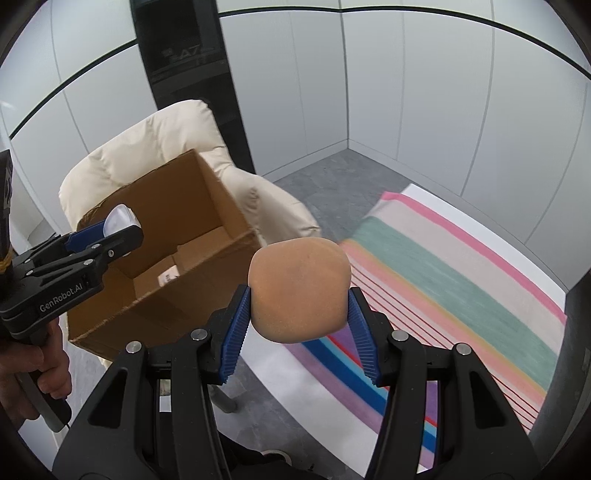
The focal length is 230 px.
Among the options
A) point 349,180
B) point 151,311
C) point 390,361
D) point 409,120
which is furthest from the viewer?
point 349,180

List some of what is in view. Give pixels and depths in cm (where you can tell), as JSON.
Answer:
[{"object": "striped multicoloured rug", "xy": [462, 281], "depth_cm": 32.9}, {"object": "tan rounded sponge", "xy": [299, 292], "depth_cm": 11.2}, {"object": "box", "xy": [174, 236], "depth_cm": 47.5}, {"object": "clear case", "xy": [119, 220]}]

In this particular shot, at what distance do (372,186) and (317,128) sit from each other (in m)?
0.50

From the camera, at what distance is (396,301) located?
1.083ft

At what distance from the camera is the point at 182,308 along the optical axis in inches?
9.36

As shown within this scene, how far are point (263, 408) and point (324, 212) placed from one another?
3.045ft

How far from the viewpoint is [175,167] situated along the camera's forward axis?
0.39 m

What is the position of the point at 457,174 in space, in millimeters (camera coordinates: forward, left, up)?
(953, -844, 304)

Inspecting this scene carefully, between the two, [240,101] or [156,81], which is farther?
[240,101]

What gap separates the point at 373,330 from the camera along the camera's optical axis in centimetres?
7.7

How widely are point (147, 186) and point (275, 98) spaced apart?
3.089 ft

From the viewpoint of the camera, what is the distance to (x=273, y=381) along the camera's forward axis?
0.27 metres

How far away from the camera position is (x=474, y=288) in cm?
31.3

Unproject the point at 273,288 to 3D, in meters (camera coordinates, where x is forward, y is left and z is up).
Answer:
(0.114, 0.012, -0.029)

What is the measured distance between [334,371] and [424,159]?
1223mm

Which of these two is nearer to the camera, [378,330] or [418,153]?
[378,330]

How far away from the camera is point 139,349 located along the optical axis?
0.188ft

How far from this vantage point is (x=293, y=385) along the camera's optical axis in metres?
0.27
